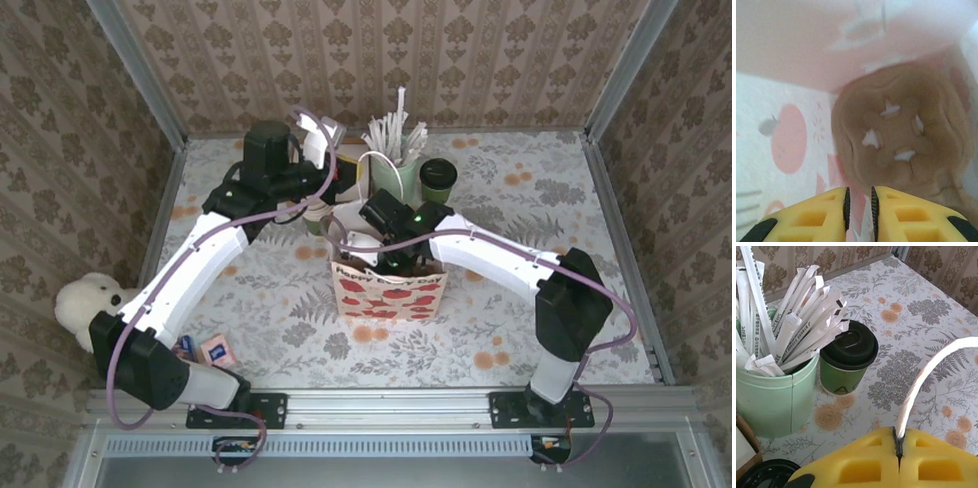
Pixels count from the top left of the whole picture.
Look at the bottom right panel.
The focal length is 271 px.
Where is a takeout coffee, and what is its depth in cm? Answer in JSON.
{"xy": [848, 359], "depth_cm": 36.8}
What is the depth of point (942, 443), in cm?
7.9
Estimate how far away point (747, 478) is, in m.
0.315
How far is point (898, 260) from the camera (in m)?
0.803
